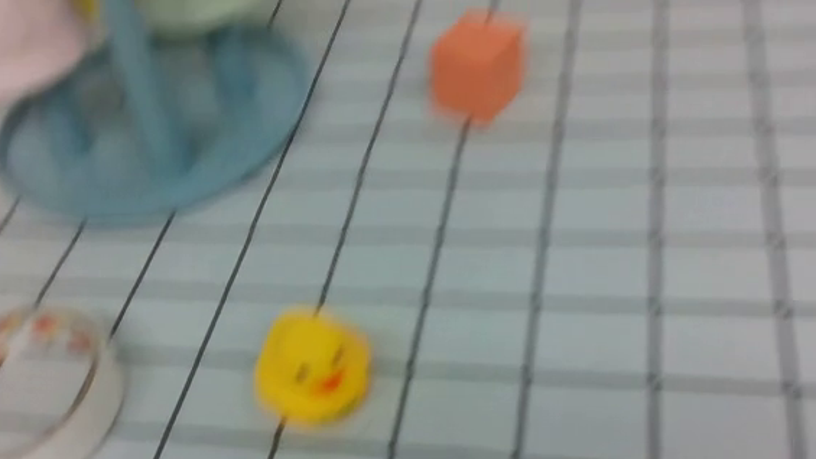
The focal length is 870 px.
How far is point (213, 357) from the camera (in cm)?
39.3
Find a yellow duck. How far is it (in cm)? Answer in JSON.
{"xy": [314, 363], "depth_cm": 33.6}
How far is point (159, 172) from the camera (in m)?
0.47
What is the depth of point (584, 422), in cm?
33.9
